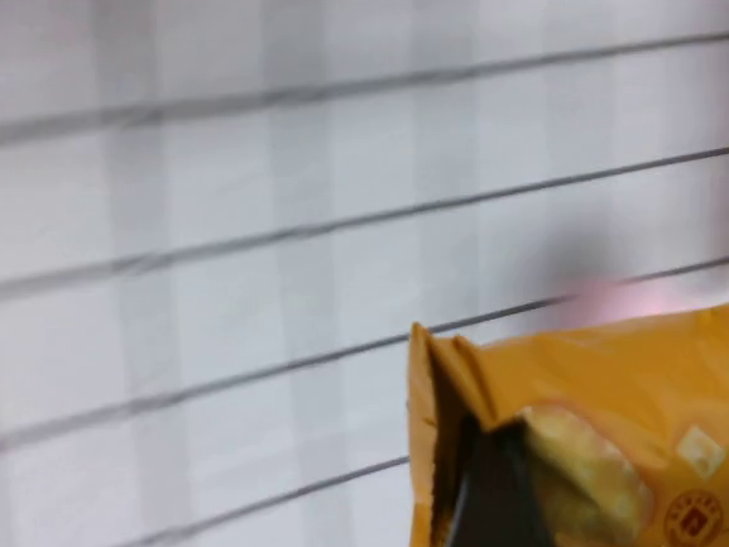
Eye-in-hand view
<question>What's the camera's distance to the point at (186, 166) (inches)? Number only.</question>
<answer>9.7</answer>
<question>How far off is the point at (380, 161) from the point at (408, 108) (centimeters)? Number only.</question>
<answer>2.2</answer>
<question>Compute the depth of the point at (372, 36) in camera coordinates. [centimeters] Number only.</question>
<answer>26.8</answer>
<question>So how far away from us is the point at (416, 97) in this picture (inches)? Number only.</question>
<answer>10.8</answer>
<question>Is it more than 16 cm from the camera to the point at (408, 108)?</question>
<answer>yes</answer>
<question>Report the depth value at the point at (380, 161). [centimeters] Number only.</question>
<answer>27.2</answer>
